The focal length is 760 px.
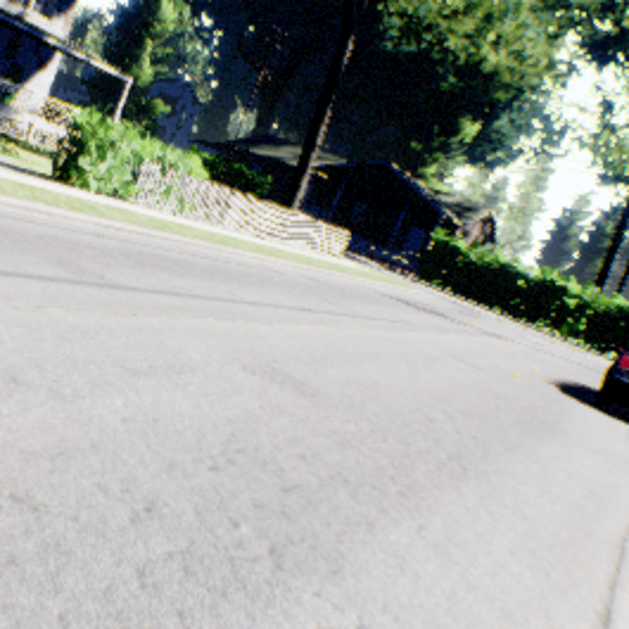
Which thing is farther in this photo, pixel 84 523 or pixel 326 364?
pixel 326 364

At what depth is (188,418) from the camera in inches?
193

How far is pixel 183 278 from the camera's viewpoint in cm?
1078

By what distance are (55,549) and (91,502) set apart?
482mm

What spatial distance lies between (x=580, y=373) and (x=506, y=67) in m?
54.5

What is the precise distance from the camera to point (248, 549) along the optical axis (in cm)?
351

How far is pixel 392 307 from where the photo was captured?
20520 millimetres

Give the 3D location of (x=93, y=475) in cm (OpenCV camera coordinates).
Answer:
(-106, 77, 350)

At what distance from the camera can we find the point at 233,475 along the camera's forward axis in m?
4.29

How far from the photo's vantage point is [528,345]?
1062 inches

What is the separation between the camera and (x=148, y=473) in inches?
150

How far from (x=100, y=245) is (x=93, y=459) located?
24.7 ft

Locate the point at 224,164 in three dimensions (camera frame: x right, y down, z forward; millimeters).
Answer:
(-6269, -10001, 50327)

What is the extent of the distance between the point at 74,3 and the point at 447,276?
26.3 metres

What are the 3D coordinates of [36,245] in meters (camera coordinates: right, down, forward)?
(-3.34, -0.82, 8.61)

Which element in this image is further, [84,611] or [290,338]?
[290,338]

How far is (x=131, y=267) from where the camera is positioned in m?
9.92

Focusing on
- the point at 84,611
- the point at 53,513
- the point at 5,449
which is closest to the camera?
the point at 84,611

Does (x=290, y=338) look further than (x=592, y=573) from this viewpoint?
Yes

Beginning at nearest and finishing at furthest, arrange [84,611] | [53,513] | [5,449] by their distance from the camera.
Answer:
[84,611] < [53,513] < [5,449]

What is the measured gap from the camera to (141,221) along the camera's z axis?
602 inches

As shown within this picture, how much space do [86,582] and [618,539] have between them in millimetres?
5098

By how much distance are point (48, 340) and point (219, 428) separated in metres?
1.40
